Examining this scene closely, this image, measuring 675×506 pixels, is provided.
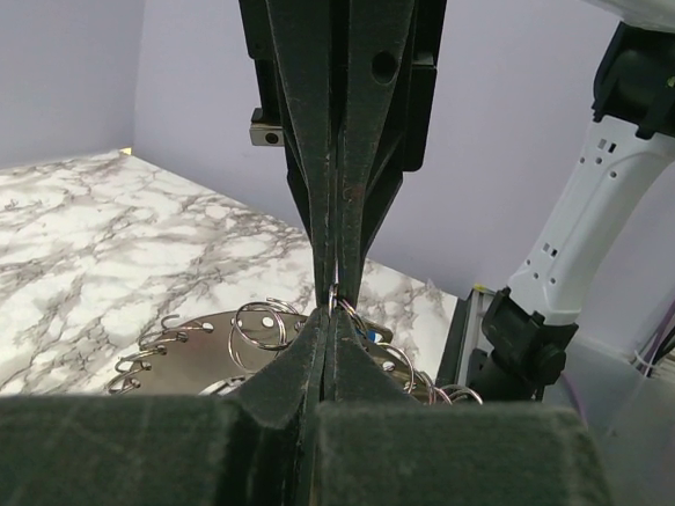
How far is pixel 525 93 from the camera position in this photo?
0.676m

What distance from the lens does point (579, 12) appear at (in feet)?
2.033

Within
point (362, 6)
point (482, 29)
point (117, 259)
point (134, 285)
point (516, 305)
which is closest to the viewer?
point (362, 6)

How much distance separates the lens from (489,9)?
0.657m

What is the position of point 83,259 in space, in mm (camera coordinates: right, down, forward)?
(-310, 9, 561)

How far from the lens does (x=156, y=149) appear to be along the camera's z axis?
93.4 cm

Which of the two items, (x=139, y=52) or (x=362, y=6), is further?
(x=139, y=52)

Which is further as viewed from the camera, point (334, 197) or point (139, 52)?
point (139, 52)

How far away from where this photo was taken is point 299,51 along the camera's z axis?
0.143 metres

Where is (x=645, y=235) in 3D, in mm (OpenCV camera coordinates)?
(473, -27, 677)

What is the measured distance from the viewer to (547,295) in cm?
43.4

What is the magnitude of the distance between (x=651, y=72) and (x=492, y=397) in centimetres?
35.3

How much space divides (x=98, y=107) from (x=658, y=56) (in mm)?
847

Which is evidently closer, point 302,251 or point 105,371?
point 105,371

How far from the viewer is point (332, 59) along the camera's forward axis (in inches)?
5.73

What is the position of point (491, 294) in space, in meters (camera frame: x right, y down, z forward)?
(0.281, 0.076, 0.816)

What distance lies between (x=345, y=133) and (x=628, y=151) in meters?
0.330

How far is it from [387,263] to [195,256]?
35.8 cm

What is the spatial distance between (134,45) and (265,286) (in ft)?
1.836

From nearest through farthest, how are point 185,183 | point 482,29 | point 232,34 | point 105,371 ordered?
point 105,371 < point 482,29 < point 232,34 < point 185,183

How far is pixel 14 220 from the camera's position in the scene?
59.3 cm

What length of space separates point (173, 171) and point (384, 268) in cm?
48.4

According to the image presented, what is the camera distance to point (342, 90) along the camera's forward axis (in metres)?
0.150
